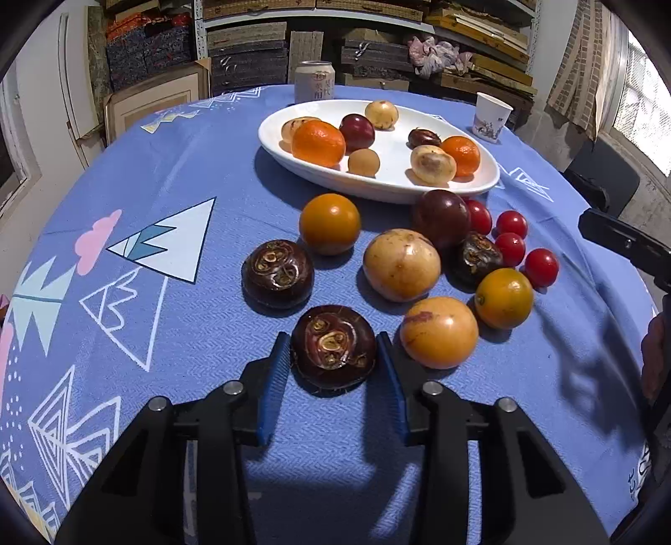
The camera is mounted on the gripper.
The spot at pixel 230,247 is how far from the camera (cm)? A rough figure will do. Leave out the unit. 17
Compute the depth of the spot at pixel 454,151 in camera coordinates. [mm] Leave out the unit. 212
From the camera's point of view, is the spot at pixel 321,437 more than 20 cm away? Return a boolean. False
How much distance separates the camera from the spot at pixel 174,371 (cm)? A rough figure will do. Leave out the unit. 11
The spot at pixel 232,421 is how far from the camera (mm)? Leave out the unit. 64
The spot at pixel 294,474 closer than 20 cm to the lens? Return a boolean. True
